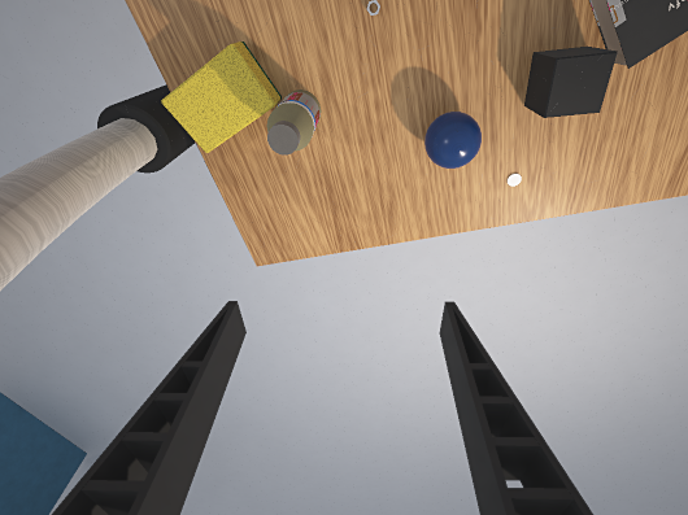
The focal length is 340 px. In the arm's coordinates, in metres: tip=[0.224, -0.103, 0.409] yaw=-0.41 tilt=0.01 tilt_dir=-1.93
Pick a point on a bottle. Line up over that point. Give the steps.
Bottle: pixel (294, 122)
Spot straight below the gripper: (357, 106)
Offset right in the picture: about -0.062 m
Offset up in the picture: about 0.009 m, after correcting for the viewing angle (in raw pixels, the point is below the landing spot)
Picture right, in the arm's axes = (cos(yaw), sin(yaw)) = (cos(-0.41), sin(-0.41)) = (0.917, -0.399)
Picture up, in the arm's axes = (-sin(yaw), cos(yaw)) = (0.399, 0.917)
Move = offset right * picture right + offset up * picture up = -0.062 * (0.917, -0.399) + 0.009 * (0.399, 0.917) = (-0.053, 0.033) m
New position = tip + move = (0.224, -0.103) + (-0.053, 0.033) = (0.171, -0.070) m
Distance to move = sqrt((-0.053)^2 + 0.033^2) = 0.062 m
Lined up already (within 0.02 m)? 0.062 >= 0.02, so no
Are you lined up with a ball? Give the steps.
Ball: pixel (453, 139)
Spot straight below the gripper: (357, 106)
Offset right in the picture: about 0.109 m
Offset up in the picture: about -0.022 m
Picture right, in the arm's axes = (cos(yaw), sin(yaw)) = (cos(-0.41), sin(-0.41)) = (0.917, -0.399)
Picture up, in the arm's axes = (-sin(yaw), cos(yaw)) = (0.399, 0.917)
Move = offset right * picture right + offset up * picture up = 0.109 * (0.917, -0.399) + (-0.022) * (0.399, 0.917) = (0.091, -0.064) m
New position = tip + move = (0.224, -0.103) + (0.091, -0.064) = (0.315, -0.167) m
Distance to move = sqrt(0.091^2 + (-0.064)^2) = 0.111 m
Lined up (within 0.02 m)? 0.111 >= 0.02, so no
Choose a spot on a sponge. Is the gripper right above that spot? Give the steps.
Sponge: pixel (222, 96)
Spot straight below the gripper: (357, 106)
Offset right in the picture: about -0.152 m
Offset up in the picture: about 0.022 m
Picture right, in the arm's axes = (cos(yaw), sin(yaw)) = (cos(-0.41), sin(-0.41)) = (0.917, -0.399)
Picture up, in the arm's axes = (-sin(yaw), cos(yaw)) = (0.399, 0.917)
Move = offset right * picture right + offset up * picture up = -0.152 * (0.917, -0.399) + 0.022 * (0.399, 0.917) = (-0.131, 0.081) m
New position = tip + move = (0.224, -0.103) + (-0.131, 0.081) = (0.093, -0.022) m
Distance to move = sqrt((-0.131)^2 + 0.081^2) = 0.154 m
Lined up (within 0.02 m)? 0.154 >= 0.02, so no
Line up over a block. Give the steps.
Block: pixel (569, 81)
Spot straight below the gripper: (357, 106)
Offset right in the picture: about 0.219 m
Offset up in the picture: about 0.035 m
Picture right, in the arm's axes = (cos(yaw), sin(yaw)) = (cos(-0.41), sin(-0.41)) = (0.917, -0.399)
Picture up, in the arm's axes = (-sin(yaw), cos(yaw)) = (0.399, 0.917)
Move = offset right * picture right + offset up * picture up = 0.219 * (0.917, -0.399) + 0.035 * (0.399, 0.917) = (0.215, -0.055) m
New position = tip + move = (0.224, -0.103) + (0.215, -0.055) = (0.439, -0.158) m
Distance to move = sqrt(0.215^2 + (-0.055)^2) = 0.222 m
Lined up already (within 0.02 m)? 0.222 >= 0.02, so no
